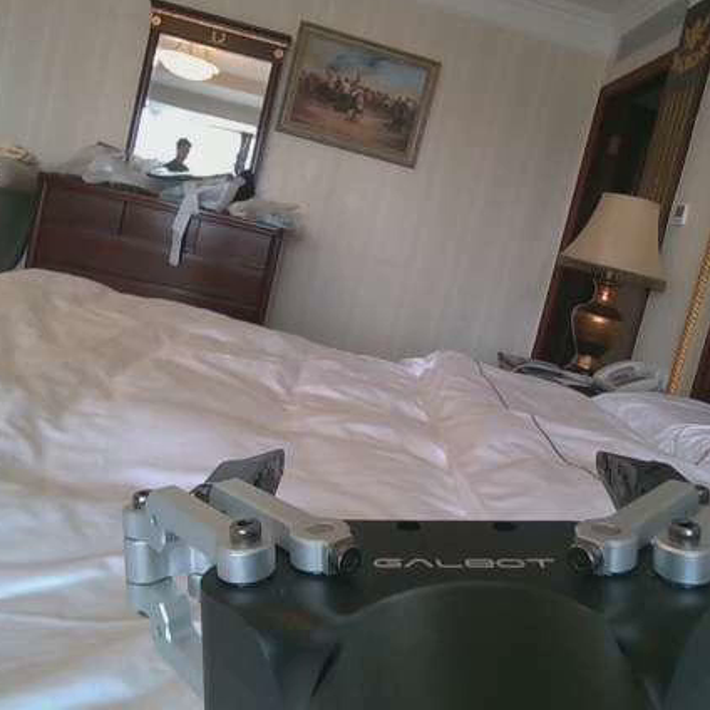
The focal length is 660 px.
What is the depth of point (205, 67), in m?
3.554
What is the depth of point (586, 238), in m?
2.608
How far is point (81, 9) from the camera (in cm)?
348.9
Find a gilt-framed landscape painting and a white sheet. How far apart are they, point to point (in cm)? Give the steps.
Gilt-framed landscape painting: at (359, 94), depth ≈ 370.4 cm
White sheet: at (42, 396), depth ≈ 86.6 cm
Difference in the image plane ≈ 136.1 cm
Depth difference = 370.4 - 86.6 = 283.8 cm
Distance = √(difference in the image plane² + depth difference²) = √(136.1² + 283.8²) = 314.7 cm
